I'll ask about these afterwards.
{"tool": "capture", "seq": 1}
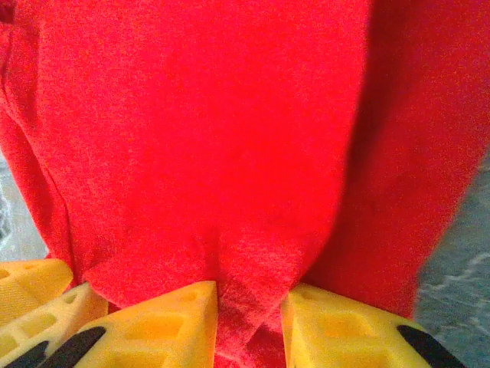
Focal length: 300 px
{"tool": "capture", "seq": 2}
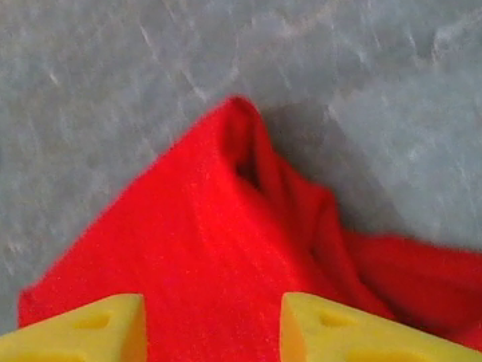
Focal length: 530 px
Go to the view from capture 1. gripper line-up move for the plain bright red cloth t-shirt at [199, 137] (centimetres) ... left: 1.8; up: 4.0
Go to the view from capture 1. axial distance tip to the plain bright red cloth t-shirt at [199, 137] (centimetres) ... 3.4
